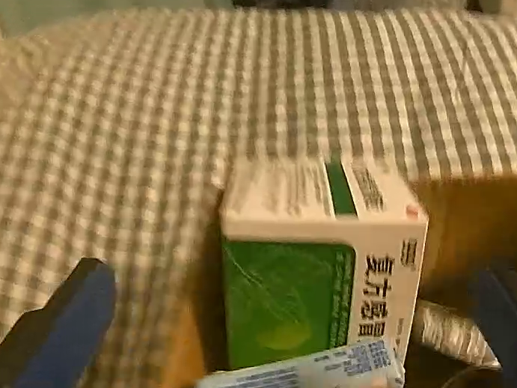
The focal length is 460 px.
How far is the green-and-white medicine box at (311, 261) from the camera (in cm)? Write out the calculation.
Actual size ≈ 7.5 cm
Endpoints: (224, 265), (423, 257)
Size in the image = sqrt((423 - 224)^2 + (265 - 257)^2) = 199 px
Distance from the camera = focal length * actual size / size in the image = 460 * 7.5 / 199 = 17.3 cm
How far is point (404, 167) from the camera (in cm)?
36.7
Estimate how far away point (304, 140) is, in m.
0.387
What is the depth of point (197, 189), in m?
0.359
